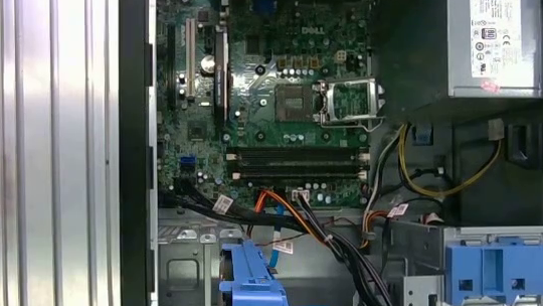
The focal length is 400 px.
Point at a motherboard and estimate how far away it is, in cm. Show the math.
Pixel: (250, 72)
Endpoints: (260, 188), (265, 0)
Span in the image = sqrt((265 - 260)**2 + (188 - 0)**2) = 188 px
Real span ~ 20.9 cm
Distance from the camera = focal length * real span / span in the image = 400 * 20.9 / 188 = 44.5 cm
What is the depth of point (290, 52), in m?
0.454
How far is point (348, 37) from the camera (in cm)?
45.6
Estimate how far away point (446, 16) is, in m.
0.319
